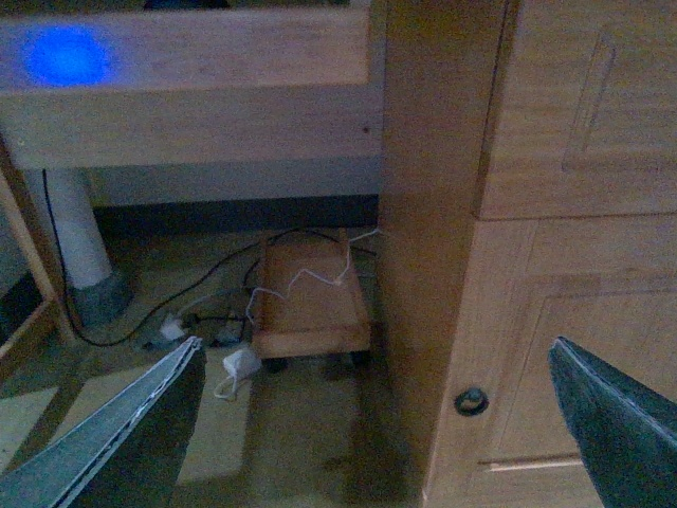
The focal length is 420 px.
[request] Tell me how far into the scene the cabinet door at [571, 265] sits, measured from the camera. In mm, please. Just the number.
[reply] 409
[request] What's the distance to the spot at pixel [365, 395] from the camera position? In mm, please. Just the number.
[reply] 857
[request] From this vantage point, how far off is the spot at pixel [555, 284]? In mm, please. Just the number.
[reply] 418
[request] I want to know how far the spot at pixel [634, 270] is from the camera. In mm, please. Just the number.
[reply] 405
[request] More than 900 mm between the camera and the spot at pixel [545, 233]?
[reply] no
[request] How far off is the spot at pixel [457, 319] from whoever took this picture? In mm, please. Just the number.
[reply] 433
